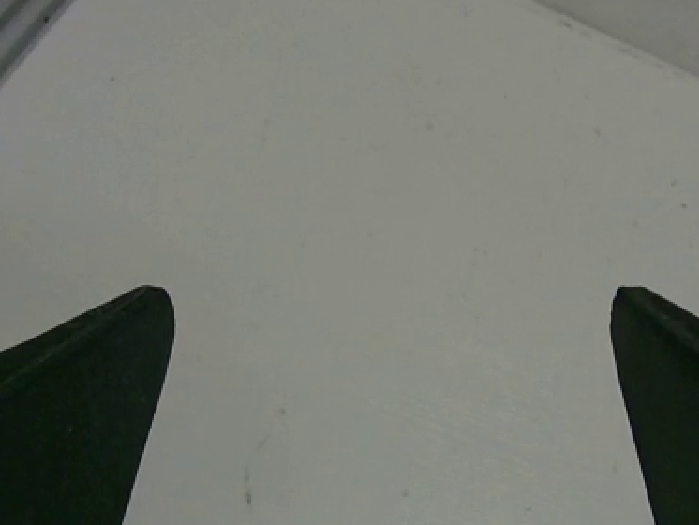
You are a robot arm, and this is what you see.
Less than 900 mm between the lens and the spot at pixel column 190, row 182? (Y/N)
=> Y
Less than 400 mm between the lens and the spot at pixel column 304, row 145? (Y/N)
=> N
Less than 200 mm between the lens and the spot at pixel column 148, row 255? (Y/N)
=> N
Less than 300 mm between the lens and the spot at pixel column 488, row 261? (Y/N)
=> N
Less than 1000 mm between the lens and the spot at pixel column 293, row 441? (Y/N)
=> Y
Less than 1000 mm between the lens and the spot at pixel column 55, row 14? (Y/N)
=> Y
